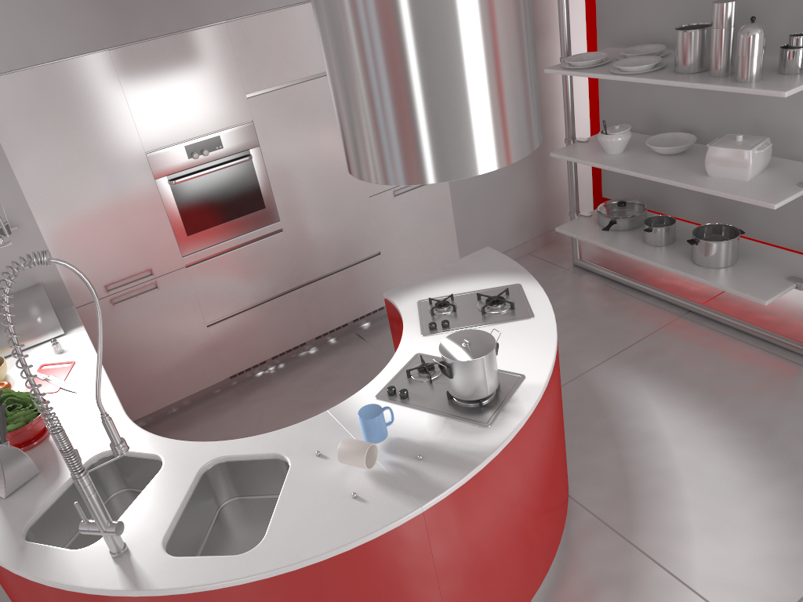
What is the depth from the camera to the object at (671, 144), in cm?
395.2
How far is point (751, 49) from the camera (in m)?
3.036
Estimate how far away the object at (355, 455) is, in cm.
213.6
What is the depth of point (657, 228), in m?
4.066
